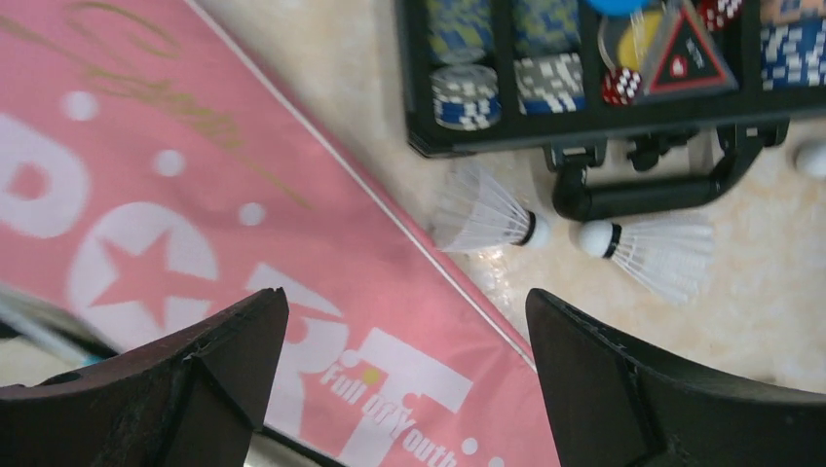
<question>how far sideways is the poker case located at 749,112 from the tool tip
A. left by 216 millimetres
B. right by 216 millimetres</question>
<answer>B.</answer>
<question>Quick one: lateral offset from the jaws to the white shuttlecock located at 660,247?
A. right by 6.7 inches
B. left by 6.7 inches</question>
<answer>A.</answer>
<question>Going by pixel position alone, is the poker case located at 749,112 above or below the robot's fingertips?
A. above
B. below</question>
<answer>A.</answer>
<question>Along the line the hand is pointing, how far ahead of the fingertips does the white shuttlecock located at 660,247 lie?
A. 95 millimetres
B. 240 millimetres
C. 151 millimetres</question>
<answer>A.</answer>
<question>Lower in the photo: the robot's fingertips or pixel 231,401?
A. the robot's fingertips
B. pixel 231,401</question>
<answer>B.</answer>
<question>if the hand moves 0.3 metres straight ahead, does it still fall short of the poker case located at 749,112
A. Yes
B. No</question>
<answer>B.</answer>
